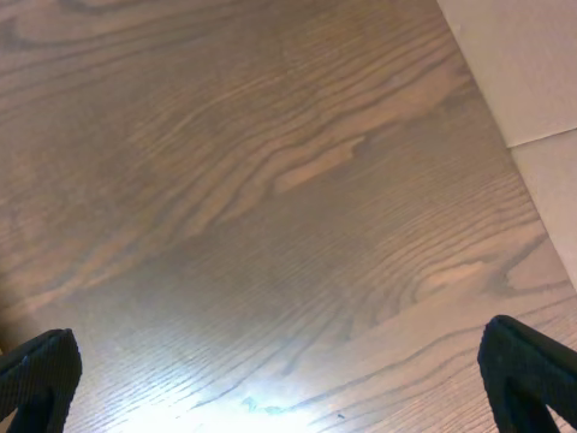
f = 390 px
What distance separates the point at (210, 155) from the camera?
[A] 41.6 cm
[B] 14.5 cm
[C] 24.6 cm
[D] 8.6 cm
A

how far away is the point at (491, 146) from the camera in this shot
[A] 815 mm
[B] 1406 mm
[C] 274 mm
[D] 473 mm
D

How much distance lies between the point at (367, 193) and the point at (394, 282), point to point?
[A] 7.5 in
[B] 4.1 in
B

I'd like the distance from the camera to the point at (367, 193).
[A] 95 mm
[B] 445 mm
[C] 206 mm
B

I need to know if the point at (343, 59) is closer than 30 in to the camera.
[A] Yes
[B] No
A

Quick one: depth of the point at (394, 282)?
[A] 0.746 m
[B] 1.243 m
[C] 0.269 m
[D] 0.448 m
D

